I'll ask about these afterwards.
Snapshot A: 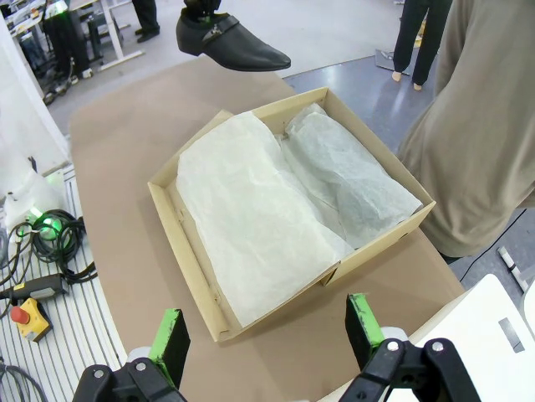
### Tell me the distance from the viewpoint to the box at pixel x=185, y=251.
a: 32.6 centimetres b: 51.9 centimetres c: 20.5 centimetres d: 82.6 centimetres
b

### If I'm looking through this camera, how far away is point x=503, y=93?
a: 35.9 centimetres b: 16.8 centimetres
a

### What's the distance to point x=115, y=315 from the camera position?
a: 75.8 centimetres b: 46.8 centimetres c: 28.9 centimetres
b

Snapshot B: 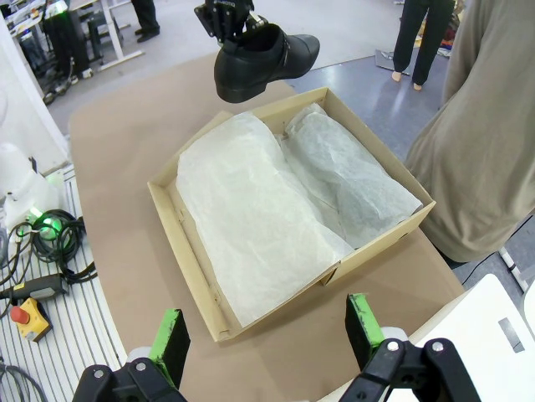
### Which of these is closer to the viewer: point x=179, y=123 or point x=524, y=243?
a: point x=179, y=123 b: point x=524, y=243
a

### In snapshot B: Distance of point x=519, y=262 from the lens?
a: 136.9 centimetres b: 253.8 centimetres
a

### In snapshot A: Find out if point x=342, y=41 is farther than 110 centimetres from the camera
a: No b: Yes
b

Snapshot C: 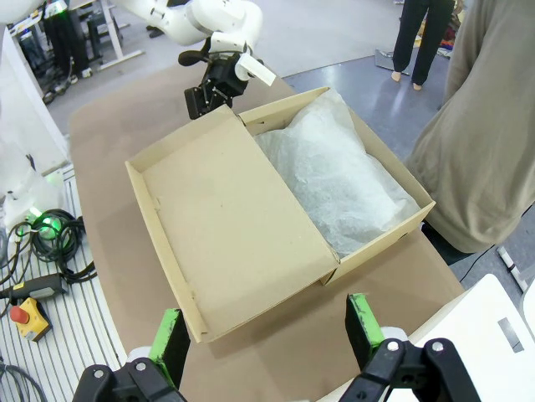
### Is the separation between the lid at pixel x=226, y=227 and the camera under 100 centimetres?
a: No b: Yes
b

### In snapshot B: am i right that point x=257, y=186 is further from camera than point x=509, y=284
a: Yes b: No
b

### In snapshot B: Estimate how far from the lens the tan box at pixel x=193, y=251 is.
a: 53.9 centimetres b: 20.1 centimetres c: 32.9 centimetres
a

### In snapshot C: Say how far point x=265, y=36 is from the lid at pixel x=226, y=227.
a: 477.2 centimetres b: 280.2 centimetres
b

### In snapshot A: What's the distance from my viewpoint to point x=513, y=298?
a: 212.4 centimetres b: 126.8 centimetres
b

